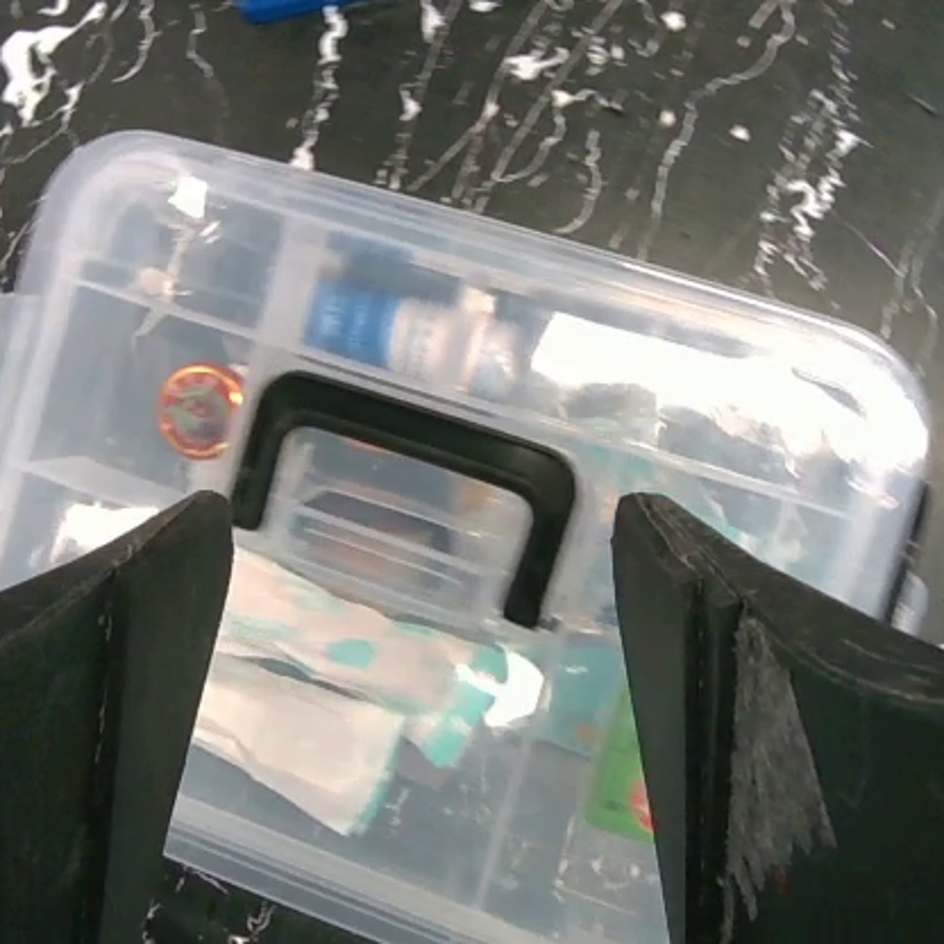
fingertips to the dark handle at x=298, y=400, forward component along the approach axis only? approx. 5.2 cm
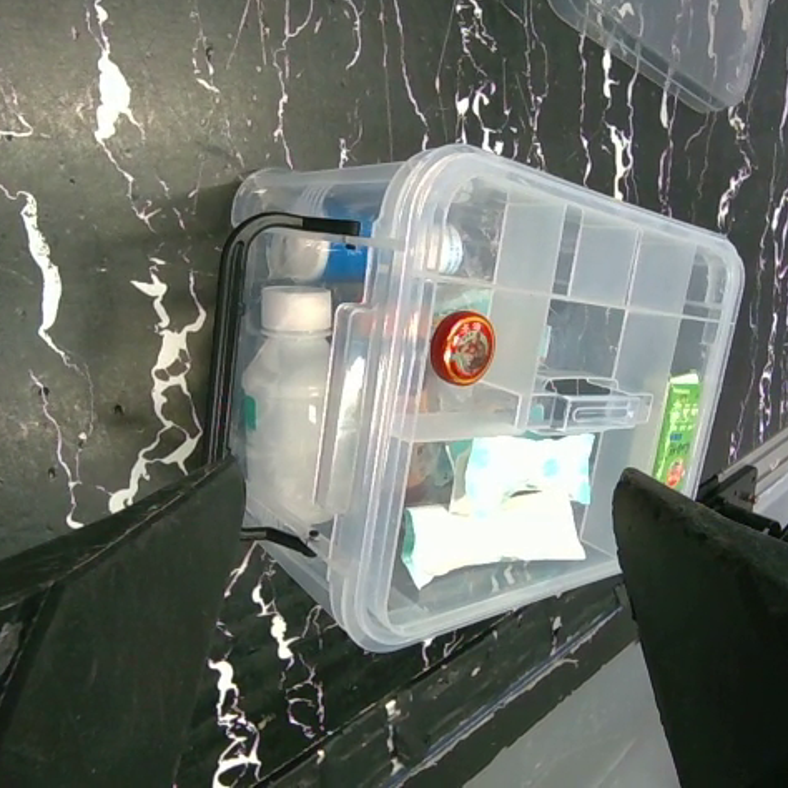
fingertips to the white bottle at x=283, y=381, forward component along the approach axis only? approx. 9.3 cm
